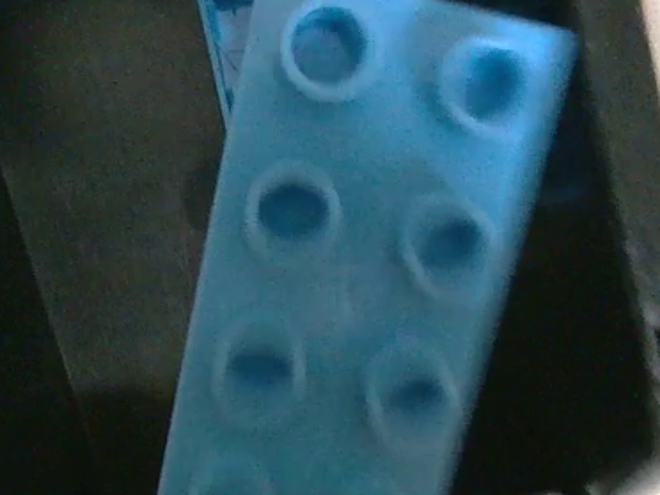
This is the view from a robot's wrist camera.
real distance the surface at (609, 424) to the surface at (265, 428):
2.4 inches
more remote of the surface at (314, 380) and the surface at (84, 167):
the surface at (84, 167)
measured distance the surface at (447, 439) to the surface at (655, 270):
1.5 inches
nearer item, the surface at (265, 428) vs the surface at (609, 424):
the surface at (265, 428)
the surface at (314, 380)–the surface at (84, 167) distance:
4.0 inches
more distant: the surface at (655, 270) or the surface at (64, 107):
the surface at (64, 107)
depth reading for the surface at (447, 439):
3.1 inches
